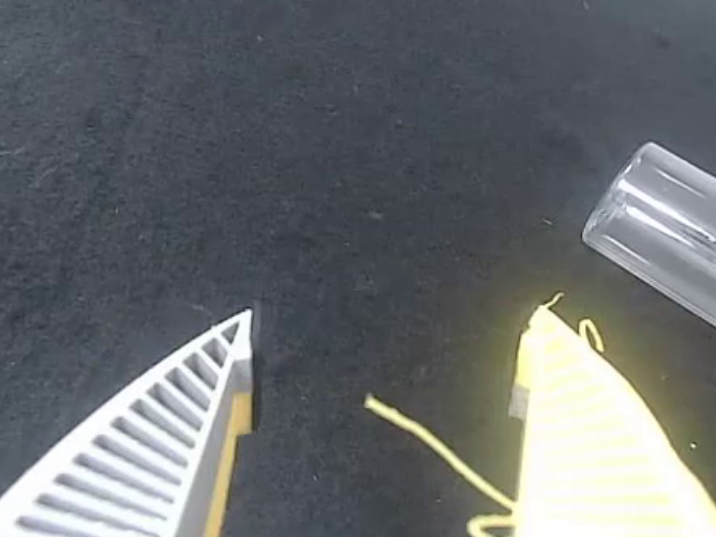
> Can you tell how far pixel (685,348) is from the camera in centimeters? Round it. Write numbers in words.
Twenty-five centimetres.
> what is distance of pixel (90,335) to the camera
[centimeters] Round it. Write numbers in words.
Twenty-three centimetres.
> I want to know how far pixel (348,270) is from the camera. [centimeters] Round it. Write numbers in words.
Twenty-six centimetres.
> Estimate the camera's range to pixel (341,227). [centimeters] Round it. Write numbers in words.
Twenty-seven centimetres.
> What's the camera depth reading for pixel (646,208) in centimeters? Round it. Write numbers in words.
Twenty-six centimetres.
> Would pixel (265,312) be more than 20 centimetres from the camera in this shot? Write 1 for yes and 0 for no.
1
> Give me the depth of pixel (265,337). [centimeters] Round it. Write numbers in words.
Twenty-three centimetres.
